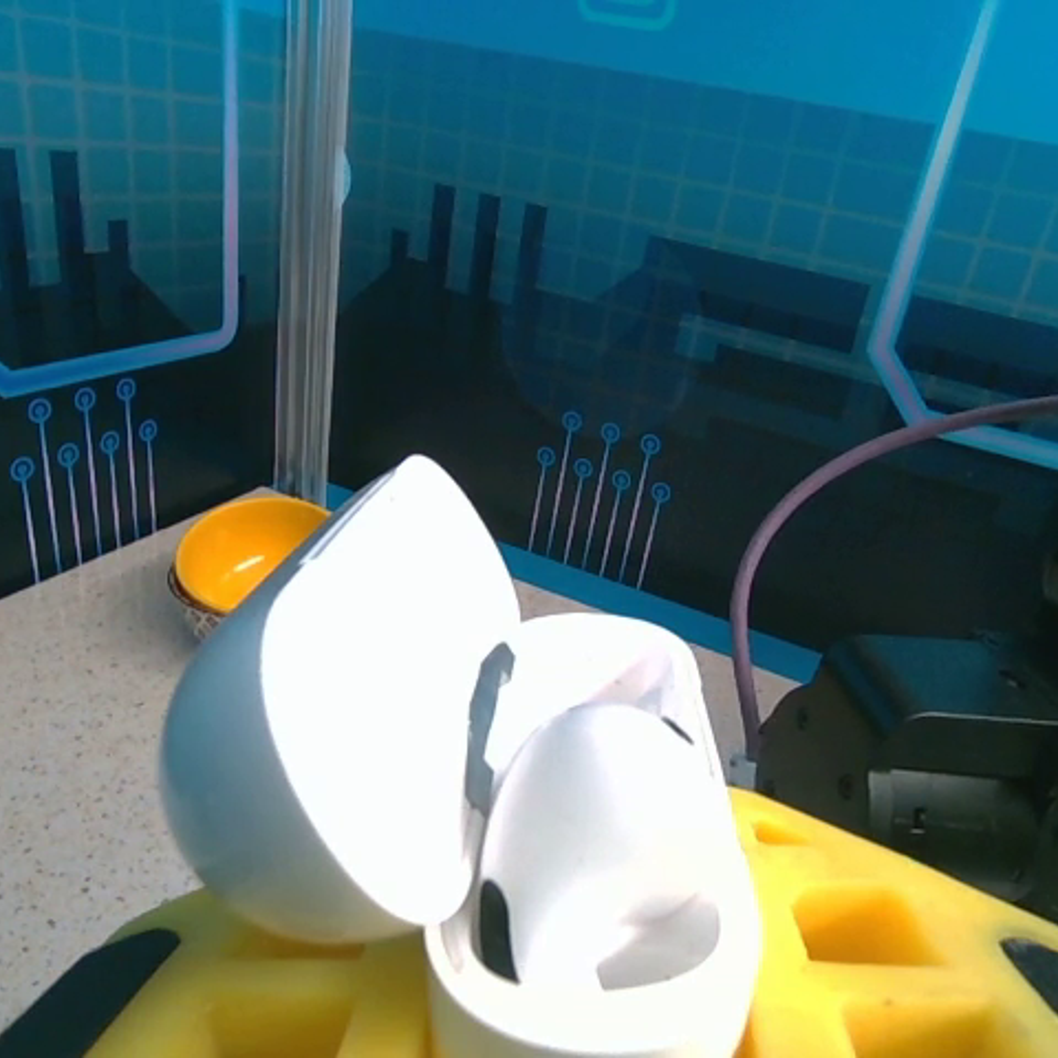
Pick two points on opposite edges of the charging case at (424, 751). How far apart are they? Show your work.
True size ≈ 4.7 cm
Opposite edges: (232, 613), (753, 987)
Apparent size = √((753 − 232)² + (987 − 613)²) = 641 px
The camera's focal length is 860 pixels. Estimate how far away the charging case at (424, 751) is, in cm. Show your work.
Depth = focal length × true size ÷ apparent size = 860 × 4.7 ÷ 641 = 6.3 cm
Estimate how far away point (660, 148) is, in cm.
64.6
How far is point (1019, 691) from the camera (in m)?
0.224
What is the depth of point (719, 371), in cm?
68.6
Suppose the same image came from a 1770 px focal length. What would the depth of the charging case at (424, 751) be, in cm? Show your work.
Depth = focal length × true size ÷ apparent size = 1770 × 4.7 ÷ 641 = 13.0 cm
